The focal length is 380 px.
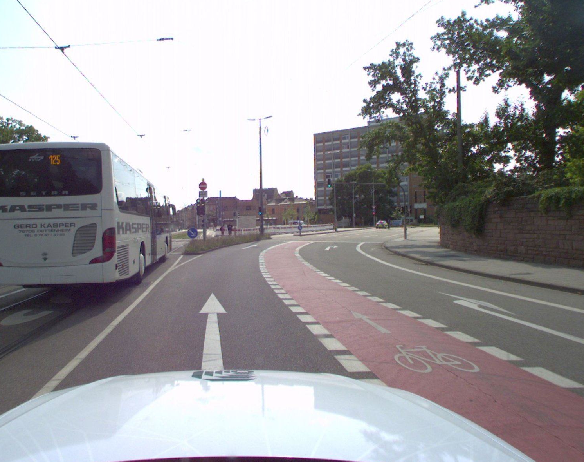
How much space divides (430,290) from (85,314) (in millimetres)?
7774

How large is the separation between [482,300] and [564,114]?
22.9 metres

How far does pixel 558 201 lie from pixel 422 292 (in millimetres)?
7868

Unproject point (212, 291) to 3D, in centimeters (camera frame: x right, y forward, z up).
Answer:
(-193, 876, -142)

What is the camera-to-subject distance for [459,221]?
2120 cm

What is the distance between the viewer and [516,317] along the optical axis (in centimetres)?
719

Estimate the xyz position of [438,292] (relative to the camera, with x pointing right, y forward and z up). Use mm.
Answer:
(3239, 9683, -1390)

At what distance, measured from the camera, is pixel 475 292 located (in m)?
9.89

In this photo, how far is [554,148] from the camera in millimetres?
28451

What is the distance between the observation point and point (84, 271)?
6.51 meters

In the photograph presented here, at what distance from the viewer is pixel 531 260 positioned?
52.0ft

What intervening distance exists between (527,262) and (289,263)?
8.49 m

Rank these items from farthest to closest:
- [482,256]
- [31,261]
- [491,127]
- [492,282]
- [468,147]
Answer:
[468,147], [491,127], [482,256], [492,282], [31,261]

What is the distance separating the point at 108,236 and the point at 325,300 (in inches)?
179

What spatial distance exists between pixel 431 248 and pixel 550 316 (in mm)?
17089

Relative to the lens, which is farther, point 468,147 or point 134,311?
point 468,147

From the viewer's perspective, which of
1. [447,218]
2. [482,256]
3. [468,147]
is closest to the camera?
[482,256]

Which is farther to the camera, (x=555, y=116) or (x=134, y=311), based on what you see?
(x=555, y=116)

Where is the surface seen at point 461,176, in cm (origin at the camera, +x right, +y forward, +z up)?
(1122, 2912, 371)

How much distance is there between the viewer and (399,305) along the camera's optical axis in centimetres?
789

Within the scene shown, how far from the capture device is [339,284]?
1040cm

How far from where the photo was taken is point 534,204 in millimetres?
15585

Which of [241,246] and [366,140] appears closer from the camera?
[241,246]
